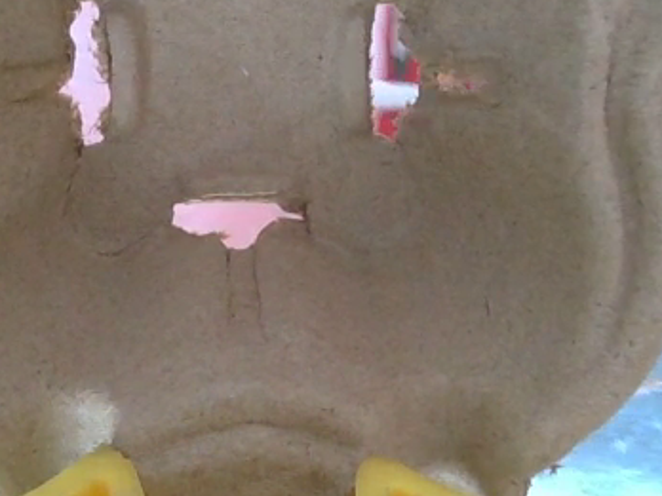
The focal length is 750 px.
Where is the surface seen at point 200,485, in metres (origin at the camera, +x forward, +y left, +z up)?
(0.087, 0.015, -0.028)

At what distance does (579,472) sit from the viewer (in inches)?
15.84

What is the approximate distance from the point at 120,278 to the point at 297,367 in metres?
0.029

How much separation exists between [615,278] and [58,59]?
0.077 meters

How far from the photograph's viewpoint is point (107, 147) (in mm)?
106

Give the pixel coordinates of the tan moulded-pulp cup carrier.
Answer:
[236, 56]

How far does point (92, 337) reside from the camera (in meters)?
0.096

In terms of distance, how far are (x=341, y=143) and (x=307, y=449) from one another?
4.8 cm

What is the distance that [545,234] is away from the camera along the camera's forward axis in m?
0.094

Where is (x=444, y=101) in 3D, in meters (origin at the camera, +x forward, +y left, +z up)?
(0.104, -0.015, 0.020)

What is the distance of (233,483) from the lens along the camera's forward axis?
8.7cm

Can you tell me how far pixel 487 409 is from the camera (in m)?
0.095

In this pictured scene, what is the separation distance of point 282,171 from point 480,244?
31 mm

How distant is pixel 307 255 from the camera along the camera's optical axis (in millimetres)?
111

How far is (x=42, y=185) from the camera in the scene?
0.326 ft
